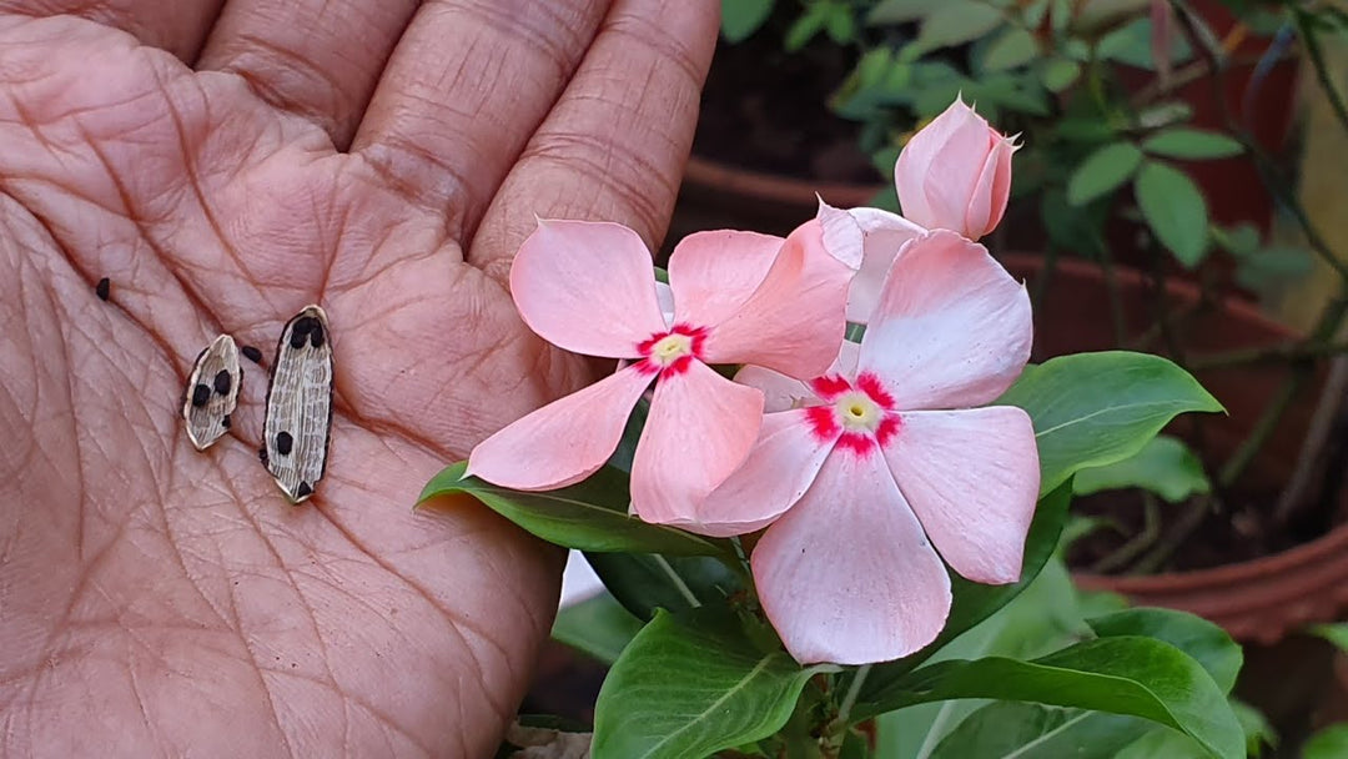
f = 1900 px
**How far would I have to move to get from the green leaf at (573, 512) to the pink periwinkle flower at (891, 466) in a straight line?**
1.5 inches

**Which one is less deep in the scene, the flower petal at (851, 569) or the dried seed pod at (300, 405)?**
The flower petal

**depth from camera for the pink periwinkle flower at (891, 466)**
8.1 inches

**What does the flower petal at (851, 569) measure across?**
0.9 inches

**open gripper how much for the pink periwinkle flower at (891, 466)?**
1.9 inches

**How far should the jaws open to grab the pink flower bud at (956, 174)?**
0.6 inches

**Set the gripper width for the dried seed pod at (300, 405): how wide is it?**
0.3 inches

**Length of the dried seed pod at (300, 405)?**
1.0 inches

